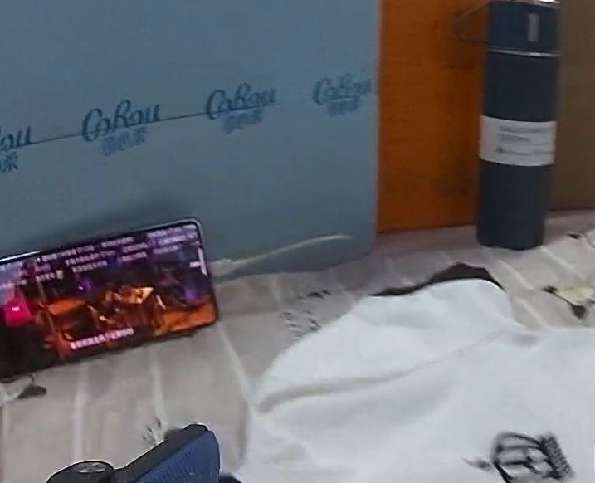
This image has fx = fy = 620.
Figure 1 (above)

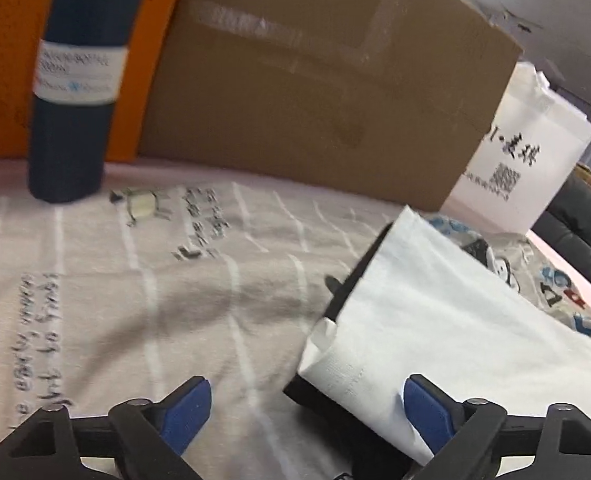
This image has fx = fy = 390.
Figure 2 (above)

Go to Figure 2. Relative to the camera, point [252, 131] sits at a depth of 0.383 m.
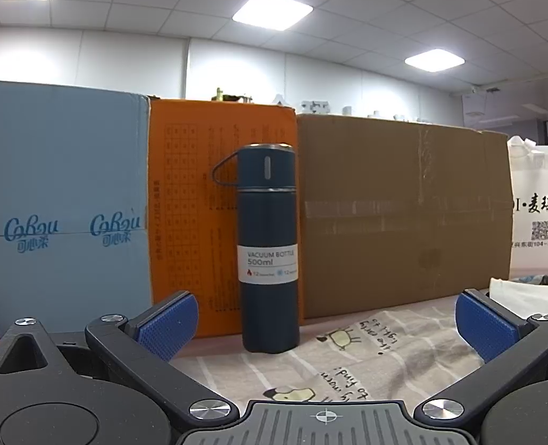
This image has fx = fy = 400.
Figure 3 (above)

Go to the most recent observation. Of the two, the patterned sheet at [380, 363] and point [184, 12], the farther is point [184, 12].
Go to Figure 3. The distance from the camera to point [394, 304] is 0.562 m.
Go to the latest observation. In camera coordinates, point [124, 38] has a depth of 3.486 m.
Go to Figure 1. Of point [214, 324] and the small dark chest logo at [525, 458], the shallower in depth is the small dark chest logo at [525, 458].
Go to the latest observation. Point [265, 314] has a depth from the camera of 0.405 m.
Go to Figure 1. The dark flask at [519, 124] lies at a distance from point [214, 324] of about 0.289 m.
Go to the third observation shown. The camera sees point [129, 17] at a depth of 3.177 m.
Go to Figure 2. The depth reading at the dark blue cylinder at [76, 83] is 0.211 m.
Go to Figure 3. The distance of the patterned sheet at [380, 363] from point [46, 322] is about 0.293 m.
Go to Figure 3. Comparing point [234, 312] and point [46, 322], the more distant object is point [234, 312].
